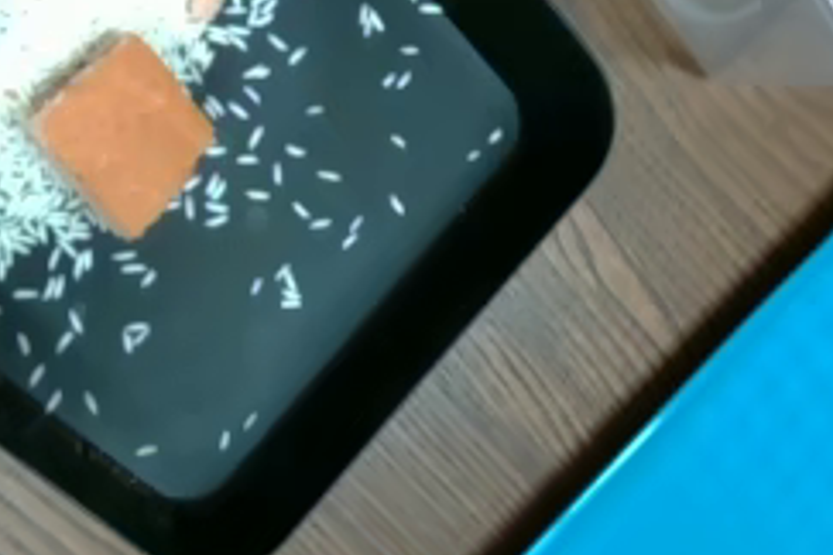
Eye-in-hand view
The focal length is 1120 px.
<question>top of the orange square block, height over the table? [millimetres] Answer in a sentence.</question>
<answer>It reaches 26 millimetres.</answer>
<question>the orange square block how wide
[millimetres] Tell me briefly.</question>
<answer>Somewhere near 38 millimetres.</answer>
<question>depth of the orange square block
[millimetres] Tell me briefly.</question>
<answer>Depth: 284 millimetres.</answer>
